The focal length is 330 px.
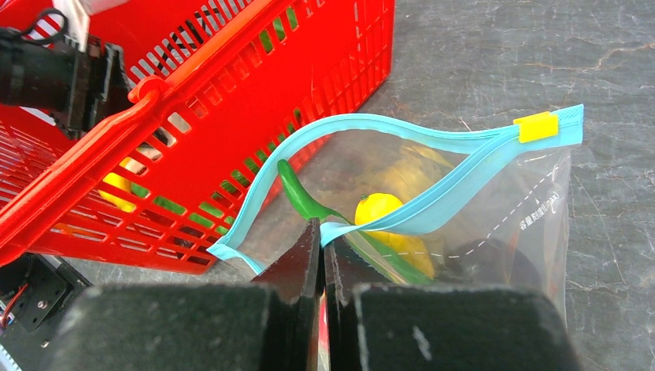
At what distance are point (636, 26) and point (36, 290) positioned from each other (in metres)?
0.858

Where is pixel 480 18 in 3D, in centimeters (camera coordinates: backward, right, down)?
(-48.7, 22.7, -24.7)

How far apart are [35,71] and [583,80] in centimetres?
57.0

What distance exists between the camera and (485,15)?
487 millimetres

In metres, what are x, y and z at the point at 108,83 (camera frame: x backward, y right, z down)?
(-0.308, -0.202, -0.096)

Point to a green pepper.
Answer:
(297, 193)

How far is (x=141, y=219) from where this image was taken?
274mm

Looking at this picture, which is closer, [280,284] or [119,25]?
[280,284]

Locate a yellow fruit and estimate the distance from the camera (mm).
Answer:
(376, 207), 258 mm

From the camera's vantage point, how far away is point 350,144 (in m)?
0.444

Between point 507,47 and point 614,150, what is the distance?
0.189 m

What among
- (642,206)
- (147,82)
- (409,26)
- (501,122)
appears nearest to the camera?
(147,82)

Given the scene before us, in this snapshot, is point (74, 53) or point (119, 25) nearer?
point (74, 53)

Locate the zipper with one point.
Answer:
(432,212)

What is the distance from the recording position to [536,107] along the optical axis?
40.1 cm

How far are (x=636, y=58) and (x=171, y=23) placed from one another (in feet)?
1.963

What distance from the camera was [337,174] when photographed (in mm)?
429

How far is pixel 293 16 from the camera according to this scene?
285 mm

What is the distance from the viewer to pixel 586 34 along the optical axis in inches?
16.90

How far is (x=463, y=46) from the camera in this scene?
1.545 feet
